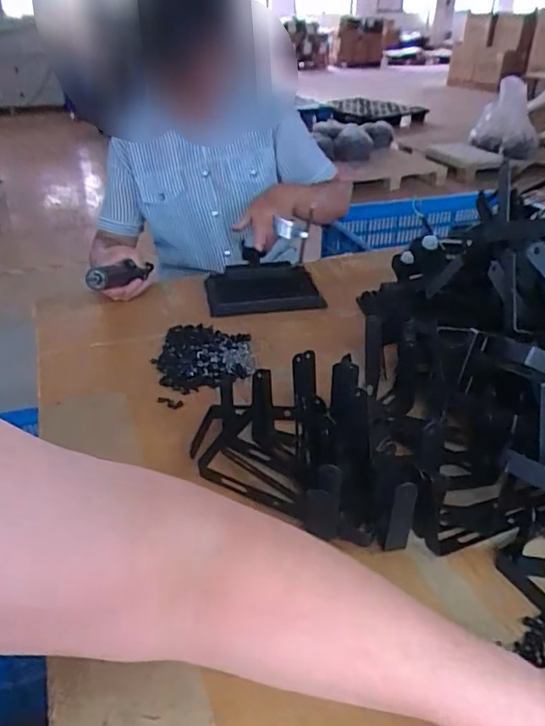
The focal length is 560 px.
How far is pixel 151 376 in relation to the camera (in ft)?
2.367

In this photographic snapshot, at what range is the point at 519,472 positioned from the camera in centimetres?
46.4

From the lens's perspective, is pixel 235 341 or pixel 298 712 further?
pixel 235 341

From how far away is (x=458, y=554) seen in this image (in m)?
0.485

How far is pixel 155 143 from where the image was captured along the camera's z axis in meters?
1.106

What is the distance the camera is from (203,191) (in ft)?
3.473

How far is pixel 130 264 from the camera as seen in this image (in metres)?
0.885

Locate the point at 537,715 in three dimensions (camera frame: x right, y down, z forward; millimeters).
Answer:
(135, 179, 284)

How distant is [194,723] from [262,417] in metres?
0.305

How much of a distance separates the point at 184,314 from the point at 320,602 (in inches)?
24.44

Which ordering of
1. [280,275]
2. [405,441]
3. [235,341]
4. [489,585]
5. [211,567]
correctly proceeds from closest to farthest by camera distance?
[211,567], [489,585], [405,441], [235,341], [280,275]

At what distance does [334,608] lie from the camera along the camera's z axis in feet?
0.951

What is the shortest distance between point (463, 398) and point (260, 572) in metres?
0.369

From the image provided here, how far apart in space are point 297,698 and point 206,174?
0.892 meters

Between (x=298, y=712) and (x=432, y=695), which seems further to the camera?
(x=298, y=712)

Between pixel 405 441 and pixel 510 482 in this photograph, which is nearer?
pixel 510 482

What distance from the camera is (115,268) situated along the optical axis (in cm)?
87.8

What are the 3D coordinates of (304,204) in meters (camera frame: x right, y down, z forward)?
(0.054, -0.268, 0.945)

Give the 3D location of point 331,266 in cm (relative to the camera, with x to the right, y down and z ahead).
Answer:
(10.7, -17.6, 101.5)

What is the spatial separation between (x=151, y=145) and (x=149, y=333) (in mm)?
499

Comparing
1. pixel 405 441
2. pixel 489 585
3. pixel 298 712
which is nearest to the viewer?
pixel 298 712

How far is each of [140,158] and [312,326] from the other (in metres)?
0.518

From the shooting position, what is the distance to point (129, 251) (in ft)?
2.958
